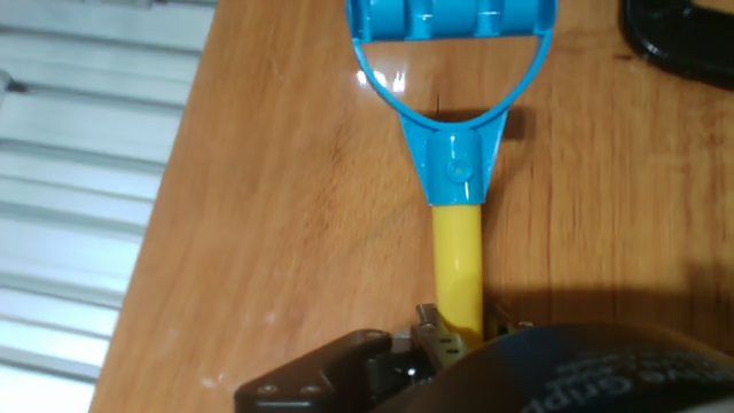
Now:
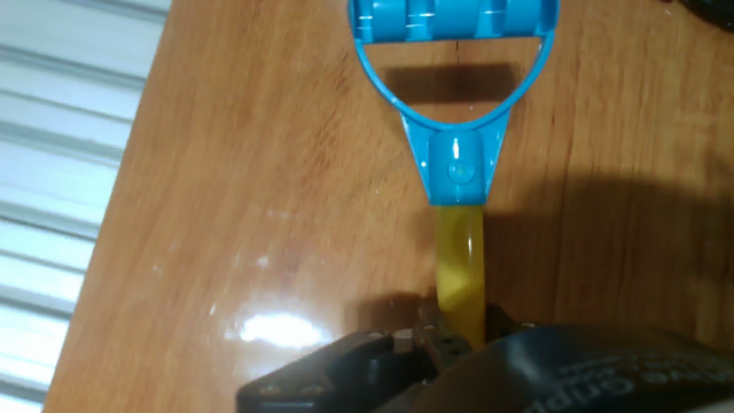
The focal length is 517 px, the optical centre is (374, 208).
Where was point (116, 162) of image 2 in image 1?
[139, 237]
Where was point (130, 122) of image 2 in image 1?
[152, 201]
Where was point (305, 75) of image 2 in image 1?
[304, 148]
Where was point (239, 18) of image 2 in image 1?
[245, 106]
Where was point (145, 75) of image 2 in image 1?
[165, 161]
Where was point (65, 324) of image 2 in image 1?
[91, 388]
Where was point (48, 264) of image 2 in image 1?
[78, 333]
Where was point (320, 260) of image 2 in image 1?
[323, 315]
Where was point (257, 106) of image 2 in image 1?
[262, 178]
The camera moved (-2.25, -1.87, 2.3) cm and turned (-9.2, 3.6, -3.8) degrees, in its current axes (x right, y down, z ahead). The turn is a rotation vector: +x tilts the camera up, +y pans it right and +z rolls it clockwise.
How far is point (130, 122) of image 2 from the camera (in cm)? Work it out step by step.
Match in image 1: (152, 201)
Lens distortion: small
With the camera's turn undone = (152, 201) rotated by (9.2, -3.6, 3.8) degrees = (112, 99)
Disparity in y = 99 - 122 = -23 px
Pixels from centre = 99 - 208 = -109 px
Depth = (focal length * move down - pixels from centre * move ahead) / disparity = (517 * (-1.87) - (-109) * 2.3) / (-23) = (-966.79 - (-250.7)) / (-23) = -716.09 / (-23) = 31.1 cm
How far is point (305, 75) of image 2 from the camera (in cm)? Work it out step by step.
Match in image 1: (304, 148)
Lens distortion: small
With the camera's turn undone = (304, 148) rotated by (9.2, -3.6, 3.8) degrees = (275, 55)
Disparity in x = 275 - 305 = -30 px
Pixels from centre = 275 - 374 = -99 px
Depth = (focal length * move right - pixels from centre * move ahead) / disparity = (517 * (-2.25) - (-99) * 2.3) / (-30) = (-1163.25 - (-227.7)) / (-30) = -935.55 / (-30) = 31.2 cm
